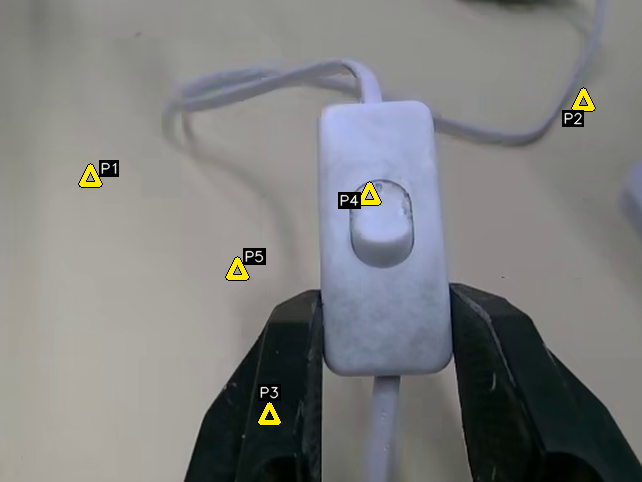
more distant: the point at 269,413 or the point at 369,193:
the point at 369,193
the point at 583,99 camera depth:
25.5 cm
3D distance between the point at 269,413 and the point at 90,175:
14.6 cm
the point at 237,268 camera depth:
16.5 cm
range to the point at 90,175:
18.0 cm
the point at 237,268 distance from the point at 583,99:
20.6 cm
